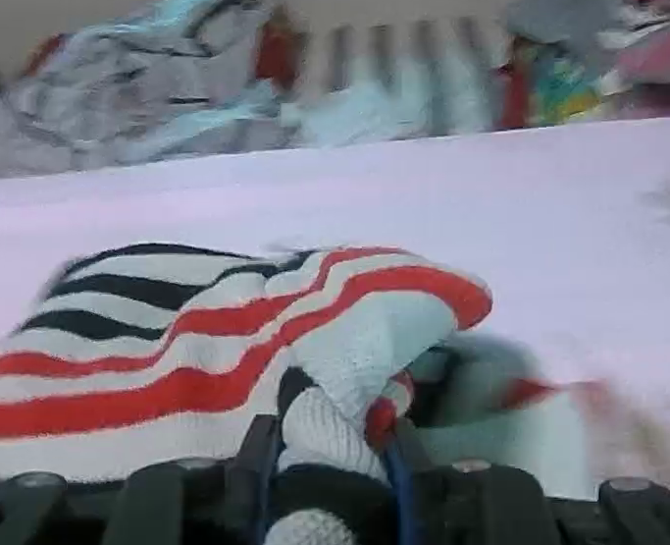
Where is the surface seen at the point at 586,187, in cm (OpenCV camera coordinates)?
(15.2, -5.1, 42.2)

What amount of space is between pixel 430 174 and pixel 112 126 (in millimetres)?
916

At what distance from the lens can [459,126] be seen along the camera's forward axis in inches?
46.66

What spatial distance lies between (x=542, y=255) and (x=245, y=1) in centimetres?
119.9

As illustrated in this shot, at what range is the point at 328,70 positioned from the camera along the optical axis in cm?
147.6

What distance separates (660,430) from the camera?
10.67 inches

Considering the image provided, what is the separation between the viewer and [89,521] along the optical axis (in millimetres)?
82

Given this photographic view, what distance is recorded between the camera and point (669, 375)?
292mm

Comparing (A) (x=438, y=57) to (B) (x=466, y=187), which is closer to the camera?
(B) (x=466, y=187)

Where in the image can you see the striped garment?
(194,369)

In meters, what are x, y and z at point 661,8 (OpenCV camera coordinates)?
(0.432, -0.347, 0.853)

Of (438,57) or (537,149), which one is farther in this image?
(438,57)

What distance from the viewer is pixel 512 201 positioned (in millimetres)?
422

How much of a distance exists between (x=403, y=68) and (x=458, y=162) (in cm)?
102.3

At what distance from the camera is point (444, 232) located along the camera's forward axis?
0.409 metres

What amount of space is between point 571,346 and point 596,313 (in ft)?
0.088

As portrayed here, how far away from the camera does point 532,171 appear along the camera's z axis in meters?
0.445
